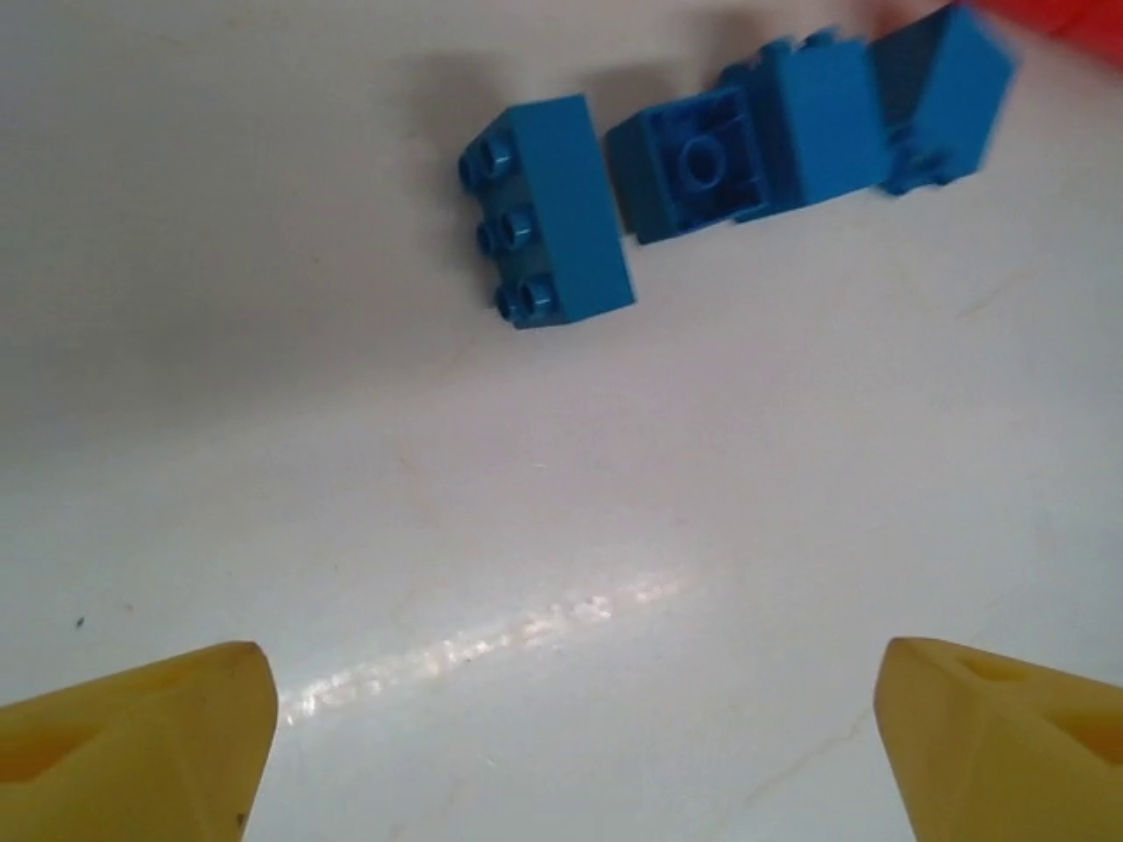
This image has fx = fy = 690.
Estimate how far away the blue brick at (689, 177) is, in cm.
16.7
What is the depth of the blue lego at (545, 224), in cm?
14.6
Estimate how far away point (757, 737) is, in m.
0.230
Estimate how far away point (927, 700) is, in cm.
8.2
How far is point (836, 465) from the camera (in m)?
0.234
